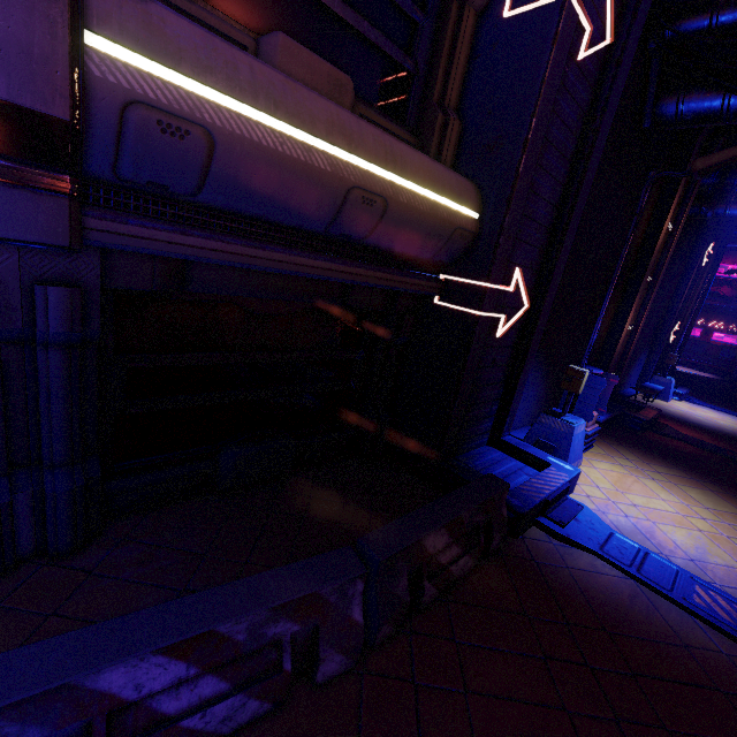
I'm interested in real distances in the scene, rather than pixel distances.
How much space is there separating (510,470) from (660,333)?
16031mm

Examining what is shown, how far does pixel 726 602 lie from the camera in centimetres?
470

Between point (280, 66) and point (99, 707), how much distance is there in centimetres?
524

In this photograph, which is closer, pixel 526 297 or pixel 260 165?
pixel 260 165

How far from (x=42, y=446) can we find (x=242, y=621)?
2509mm

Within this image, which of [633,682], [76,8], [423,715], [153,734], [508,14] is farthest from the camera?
[508,14]

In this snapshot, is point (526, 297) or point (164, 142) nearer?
point (164, 142)

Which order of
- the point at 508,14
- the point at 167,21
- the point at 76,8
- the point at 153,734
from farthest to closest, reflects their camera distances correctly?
the point at 508,14
the point at 167,21
the point at 153,734
the point at 76,8

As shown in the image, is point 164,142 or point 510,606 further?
point 510,606

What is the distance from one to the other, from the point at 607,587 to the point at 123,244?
643cm

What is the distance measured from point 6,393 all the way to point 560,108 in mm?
7524

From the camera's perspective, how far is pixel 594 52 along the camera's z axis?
557cm

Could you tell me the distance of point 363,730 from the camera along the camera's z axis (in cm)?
273

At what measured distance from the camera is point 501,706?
308 centimetres

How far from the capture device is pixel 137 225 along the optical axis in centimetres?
290

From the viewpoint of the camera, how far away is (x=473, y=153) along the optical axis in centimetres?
533

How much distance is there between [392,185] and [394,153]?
1.10ft

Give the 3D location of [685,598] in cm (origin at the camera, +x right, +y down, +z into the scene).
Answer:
(399, 289, 463)

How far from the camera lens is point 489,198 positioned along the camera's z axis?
5.19 metres

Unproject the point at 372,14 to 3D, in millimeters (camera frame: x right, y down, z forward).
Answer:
(50, -4354, 4531)

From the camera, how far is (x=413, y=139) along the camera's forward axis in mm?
5273

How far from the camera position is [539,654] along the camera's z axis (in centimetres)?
359

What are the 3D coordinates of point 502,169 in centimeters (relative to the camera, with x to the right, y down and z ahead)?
(183, -272, 504)
